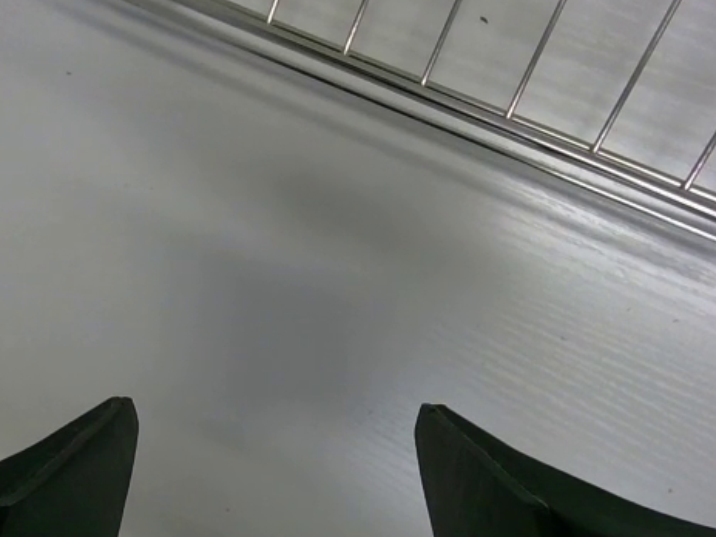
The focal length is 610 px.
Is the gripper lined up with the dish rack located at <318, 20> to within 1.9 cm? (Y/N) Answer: N
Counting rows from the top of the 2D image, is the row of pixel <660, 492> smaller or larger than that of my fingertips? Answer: larger
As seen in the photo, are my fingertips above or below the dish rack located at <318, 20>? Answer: below
